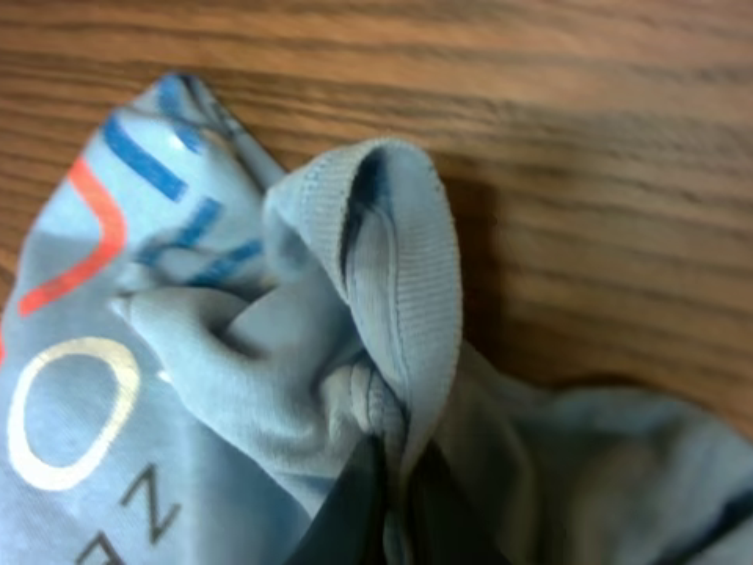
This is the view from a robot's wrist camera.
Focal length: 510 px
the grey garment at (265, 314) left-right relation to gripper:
left
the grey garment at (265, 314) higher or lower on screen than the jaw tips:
higher
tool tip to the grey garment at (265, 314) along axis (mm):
30
